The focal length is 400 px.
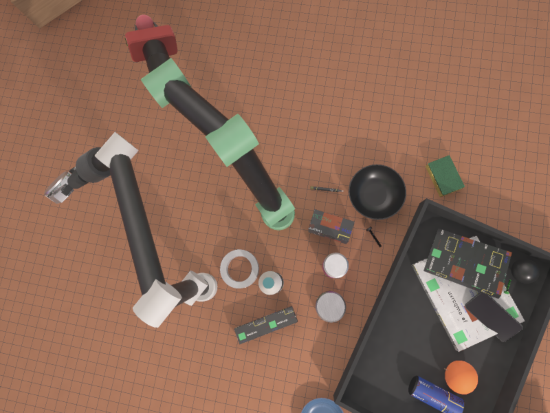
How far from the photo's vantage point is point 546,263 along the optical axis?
1.127m

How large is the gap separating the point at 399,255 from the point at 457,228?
0.659 ft

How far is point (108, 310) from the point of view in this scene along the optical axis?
121.7 centimetres

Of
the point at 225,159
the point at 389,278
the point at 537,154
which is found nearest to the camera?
the point at 225,159

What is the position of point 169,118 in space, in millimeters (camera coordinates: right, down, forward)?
(-343, -287, 1311)

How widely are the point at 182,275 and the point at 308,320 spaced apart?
0.397 m

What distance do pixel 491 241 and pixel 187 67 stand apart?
42.62 inches

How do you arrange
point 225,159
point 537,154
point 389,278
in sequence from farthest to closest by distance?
point 537,154, point 389,278, point 225,159

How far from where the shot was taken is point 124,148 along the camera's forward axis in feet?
2.839

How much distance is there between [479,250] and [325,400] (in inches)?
23.10

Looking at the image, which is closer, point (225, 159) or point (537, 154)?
point (225, 159)

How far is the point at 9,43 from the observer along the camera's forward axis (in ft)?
4.646

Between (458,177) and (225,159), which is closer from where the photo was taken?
(225,159)

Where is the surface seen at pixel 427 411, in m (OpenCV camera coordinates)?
(0.411, 0.552, 1.088)

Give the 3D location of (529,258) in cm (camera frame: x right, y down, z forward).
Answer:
(71.6, 14.6, 113.3)

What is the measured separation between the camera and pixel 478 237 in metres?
1.155

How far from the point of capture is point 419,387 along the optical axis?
105.2 cm

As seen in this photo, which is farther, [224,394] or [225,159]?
[224,394]

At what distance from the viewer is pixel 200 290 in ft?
3.458

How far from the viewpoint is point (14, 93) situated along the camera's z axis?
137.8cm

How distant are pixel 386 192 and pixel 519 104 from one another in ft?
1.585

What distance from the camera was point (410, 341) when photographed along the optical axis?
1.123 m

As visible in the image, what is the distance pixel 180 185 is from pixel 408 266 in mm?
729
